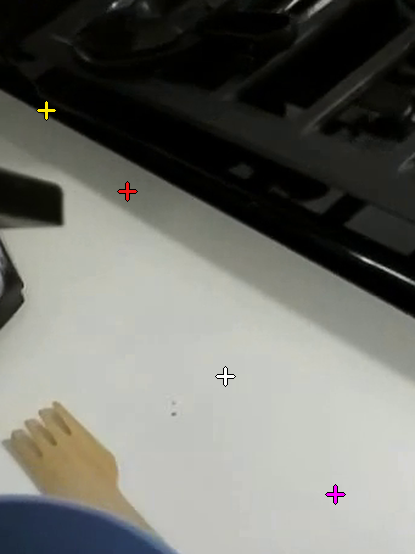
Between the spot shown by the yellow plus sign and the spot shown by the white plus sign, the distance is 0.243 metres.
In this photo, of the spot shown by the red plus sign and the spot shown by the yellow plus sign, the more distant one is the spot shown by the yellow plus sign.
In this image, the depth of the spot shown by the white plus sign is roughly 0.352 metres.
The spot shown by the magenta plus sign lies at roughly 0.303 metres from the camera.
